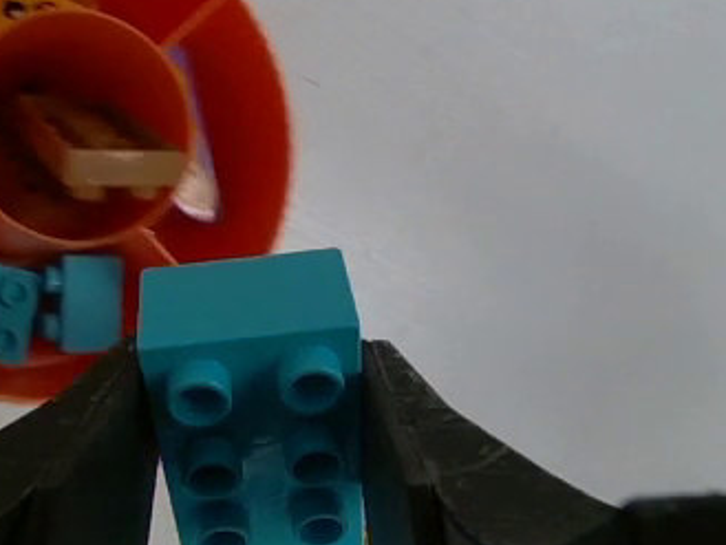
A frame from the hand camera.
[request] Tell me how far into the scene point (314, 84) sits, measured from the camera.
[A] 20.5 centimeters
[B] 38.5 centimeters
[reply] [B]
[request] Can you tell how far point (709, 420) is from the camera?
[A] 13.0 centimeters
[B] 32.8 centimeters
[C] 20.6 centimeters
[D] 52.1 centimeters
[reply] [D]
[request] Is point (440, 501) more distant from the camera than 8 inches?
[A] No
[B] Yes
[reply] [A]
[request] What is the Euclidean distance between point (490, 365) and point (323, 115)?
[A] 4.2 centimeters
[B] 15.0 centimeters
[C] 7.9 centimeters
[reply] [B]
